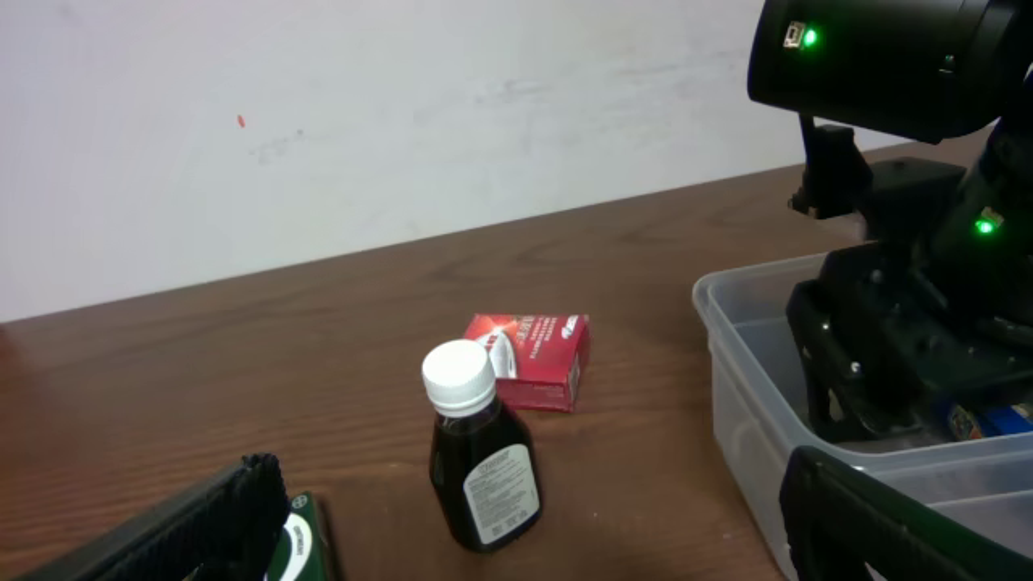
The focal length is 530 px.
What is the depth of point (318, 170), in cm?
55.4
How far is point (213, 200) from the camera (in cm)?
55.8
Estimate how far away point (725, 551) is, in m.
0.246
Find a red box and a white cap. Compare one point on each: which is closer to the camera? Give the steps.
Red box: pixel (536, 344), depth ~ 35.0 cm
White cap: pixel (457, 365), depth ~ 22.1 cm
Depths: 22.1 < 35.0
Closer: white cap
